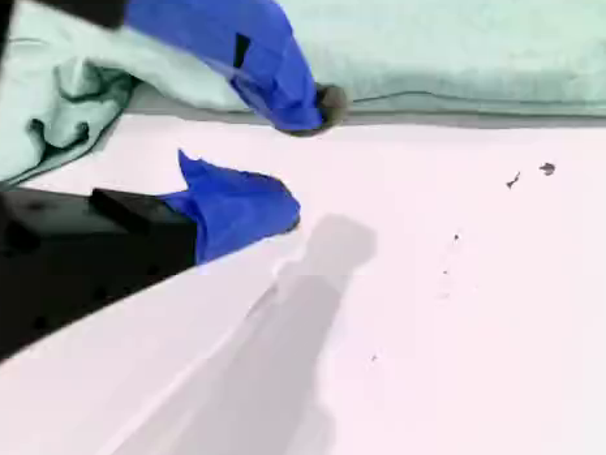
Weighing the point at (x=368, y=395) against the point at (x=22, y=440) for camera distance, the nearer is the point at (x=368, y=395).
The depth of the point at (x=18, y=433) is 16 centimeters.
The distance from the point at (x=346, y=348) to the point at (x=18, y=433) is 11 centimeters.
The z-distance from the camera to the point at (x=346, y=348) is 14 centimeters.
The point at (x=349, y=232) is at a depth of 16 centimeters.
